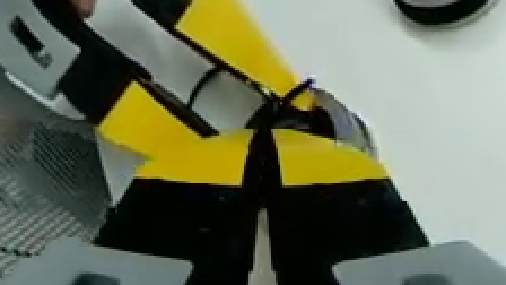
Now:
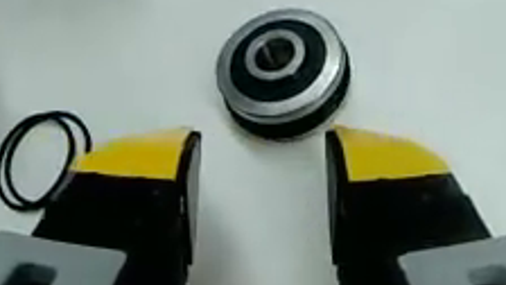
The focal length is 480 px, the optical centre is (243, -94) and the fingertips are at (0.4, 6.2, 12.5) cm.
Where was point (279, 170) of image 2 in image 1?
[449, 54]
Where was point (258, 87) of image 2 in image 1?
out of view
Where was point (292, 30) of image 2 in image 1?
out of view
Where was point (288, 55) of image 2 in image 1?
out of view
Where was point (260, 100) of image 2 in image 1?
out of view
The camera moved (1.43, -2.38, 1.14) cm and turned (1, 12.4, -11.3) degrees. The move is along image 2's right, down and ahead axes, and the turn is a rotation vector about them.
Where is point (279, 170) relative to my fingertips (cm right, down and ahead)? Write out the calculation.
Same point in image 1: (449, 54)
Lens distortion: too large to triangulate
Depth by eye ≈ 13.2 cm
Right of the camera ≈ 1.1 cm
Down from the camera ≈ 8.1 cm
From the fingertips = (right, down, depth) - fingertips = (1.1, 8.1, 13.2) - (0.4, 6.2, 12.5) = (0.7, 1.9, 0.7) cm
Would closing now pinch that exact spot? no
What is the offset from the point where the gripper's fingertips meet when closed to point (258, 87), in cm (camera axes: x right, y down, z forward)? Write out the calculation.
Same point in image 1: out of view, so can't triangulate
Depth by eye ≈ 13.9 cm
Right of the camera ≈ 0.5 cm
Down from the camera ≈ 5.5 cm
From the fingertips = (right, down, depth) - fingertips = (0.5, 5.5, 13.9) - (0.4, 6.2, 12.5) = (0.1, -0.7, 1.4) cm
Would closing now pinch that exact spot? maybe
